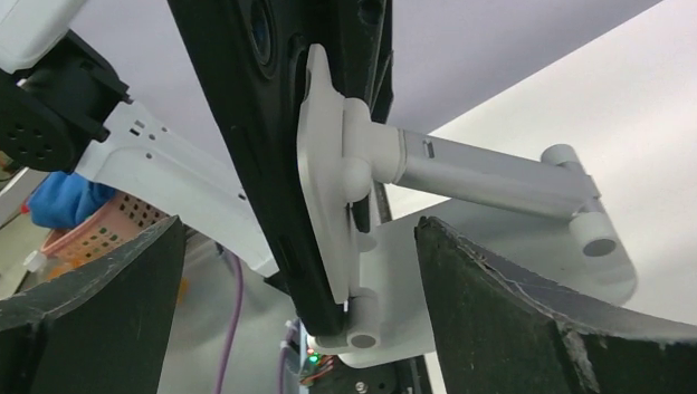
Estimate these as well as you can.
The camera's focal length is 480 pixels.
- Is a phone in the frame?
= yes
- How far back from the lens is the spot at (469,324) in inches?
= 4.2
